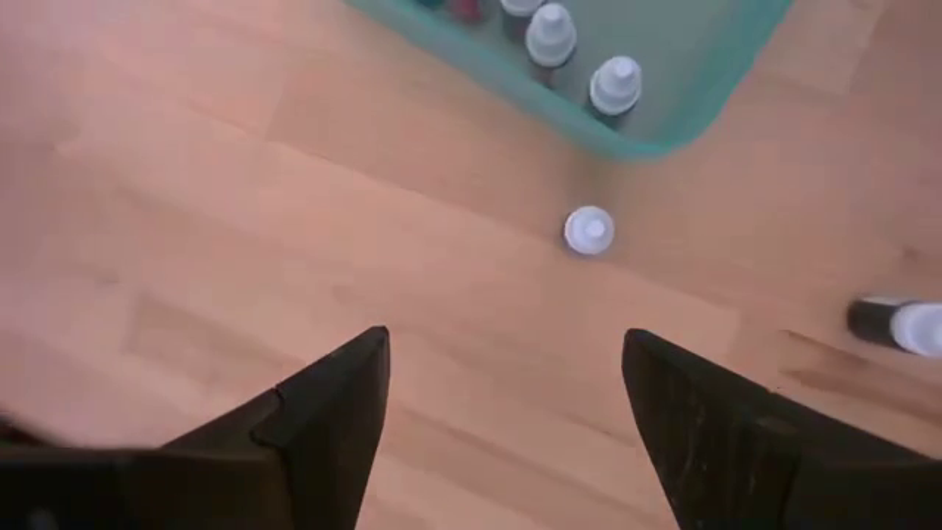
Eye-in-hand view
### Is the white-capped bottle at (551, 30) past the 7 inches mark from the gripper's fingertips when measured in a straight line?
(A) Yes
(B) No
B

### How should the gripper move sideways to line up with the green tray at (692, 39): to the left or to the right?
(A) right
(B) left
A

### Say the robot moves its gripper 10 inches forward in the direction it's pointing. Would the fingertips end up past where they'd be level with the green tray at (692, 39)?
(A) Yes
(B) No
A

